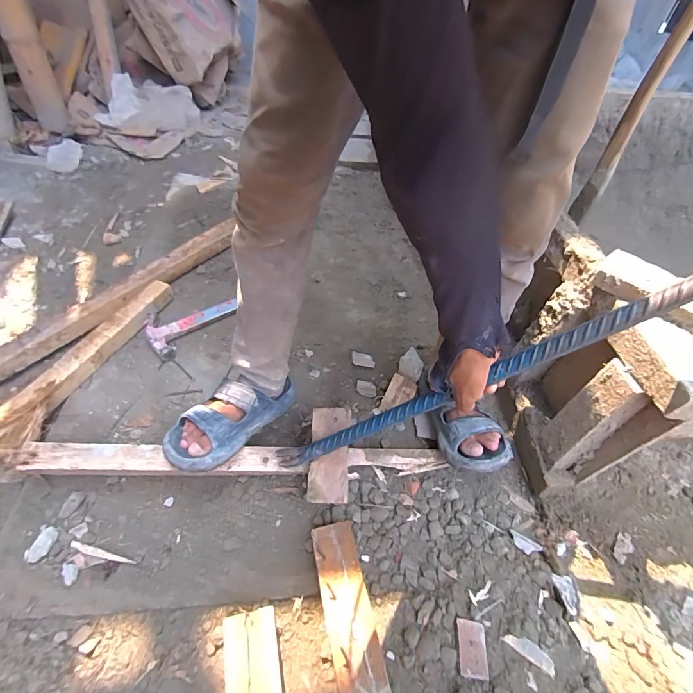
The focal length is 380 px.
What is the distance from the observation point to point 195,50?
1.361 m

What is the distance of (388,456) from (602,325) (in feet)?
1.333

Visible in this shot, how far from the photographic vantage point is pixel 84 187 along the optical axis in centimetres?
122.2

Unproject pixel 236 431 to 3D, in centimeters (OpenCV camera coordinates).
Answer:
(-17.9, 13.6, 62.9)

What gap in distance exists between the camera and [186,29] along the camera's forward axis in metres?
1.317

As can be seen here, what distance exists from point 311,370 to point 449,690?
0.543 meters

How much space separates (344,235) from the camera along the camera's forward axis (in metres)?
1.155

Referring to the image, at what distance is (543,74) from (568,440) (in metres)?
0.501

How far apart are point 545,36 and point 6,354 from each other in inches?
39.66

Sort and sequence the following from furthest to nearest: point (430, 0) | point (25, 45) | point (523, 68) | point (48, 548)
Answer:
point (25, 45) > point (48, 548) > point (523, 68) > point (430, 0)

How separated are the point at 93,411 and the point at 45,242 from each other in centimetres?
63.9

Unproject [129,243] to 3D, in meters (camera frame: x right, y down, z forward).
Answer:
(-0.619, -0.295, 1.063)

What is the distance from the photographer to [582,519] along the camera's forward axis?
0.627 metres

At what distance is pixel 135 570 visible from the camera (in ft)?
1.901

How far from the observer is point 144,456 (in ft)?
2.042

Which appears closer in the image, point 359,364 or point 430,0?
point 430,0

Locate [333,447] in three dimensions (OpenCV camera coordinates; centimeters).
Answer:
(-1.9, 15.4, 59.4)

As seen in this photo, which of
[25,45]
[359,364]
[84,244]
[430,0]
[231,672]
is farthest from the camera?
[25,45]

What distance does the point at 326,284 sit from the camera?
1004mm

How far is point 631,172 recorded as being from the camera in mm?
1371

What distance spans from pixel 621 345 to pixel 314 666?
0.582 meters

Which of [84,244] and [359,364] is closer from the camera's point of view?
[359,364]

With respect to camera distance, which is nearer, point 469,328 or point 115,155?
point 469,328
